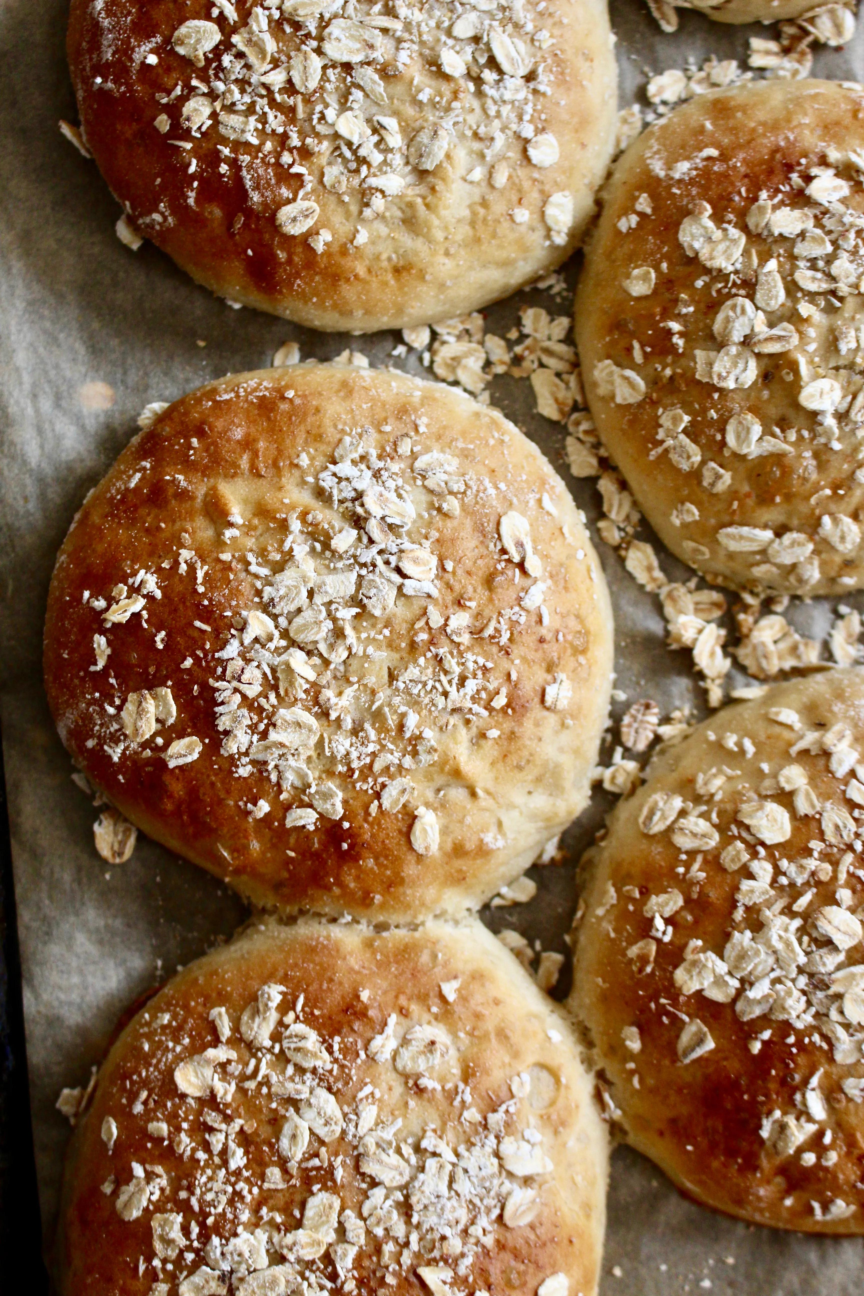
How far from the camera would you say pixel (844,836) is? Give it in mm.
273 mm
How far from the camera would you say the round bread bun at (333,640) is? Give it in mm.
272 mm
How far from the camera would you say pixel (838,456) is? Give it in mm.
281 mm
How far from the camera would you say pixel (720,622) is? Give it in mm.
306 mm
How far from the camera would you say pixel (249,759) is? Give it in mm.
273 mm
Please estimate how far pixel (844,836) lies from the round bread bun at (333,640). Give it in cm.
10.1 cm
